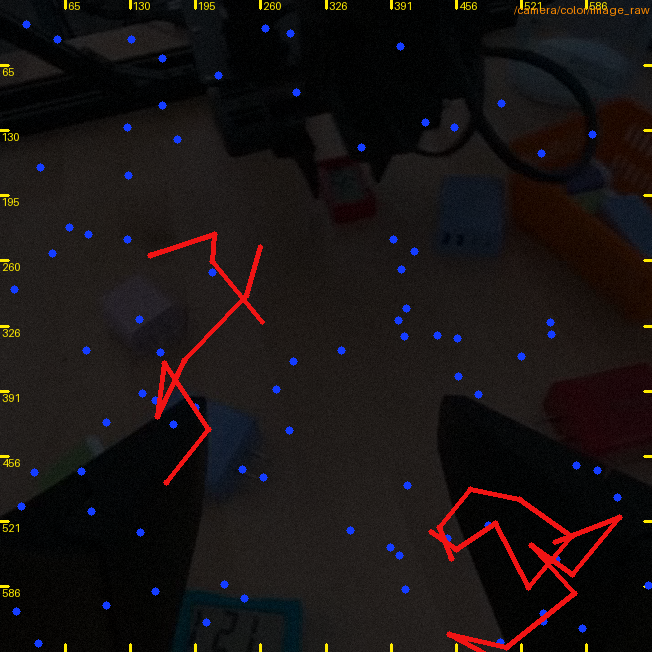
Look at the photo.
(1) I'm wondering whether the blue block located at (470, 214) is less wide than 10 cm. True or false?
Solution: True
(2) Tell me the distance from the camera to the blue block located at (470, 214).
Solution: About 41.4 cm
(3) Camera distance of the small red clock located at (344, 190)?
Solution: About 46.6 cm
